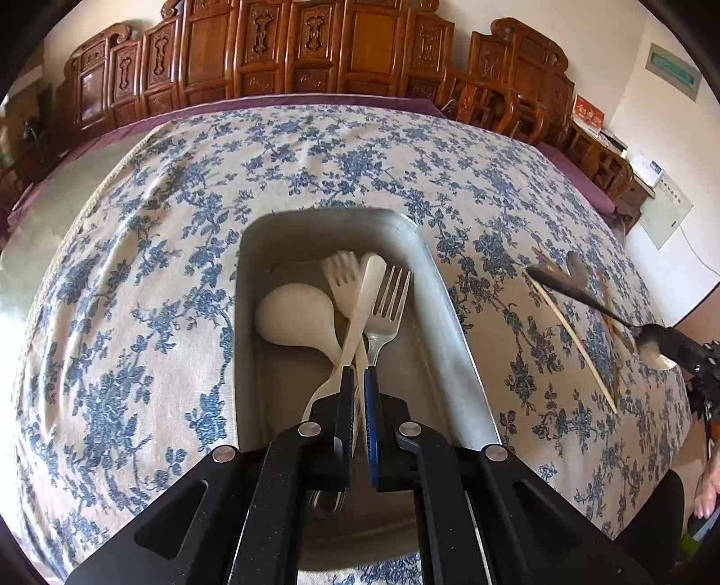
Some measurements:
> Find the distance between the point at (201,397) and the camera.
about 15.7cm
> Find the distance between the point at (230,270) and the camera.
about 21.5cm
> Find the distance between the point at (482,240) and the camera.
about 27.9cm
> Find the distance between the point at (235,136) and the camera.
about 36.2cm
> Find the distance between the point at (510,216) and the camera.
about 32.3cm
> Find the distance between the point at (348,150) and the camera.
about 35.6cm
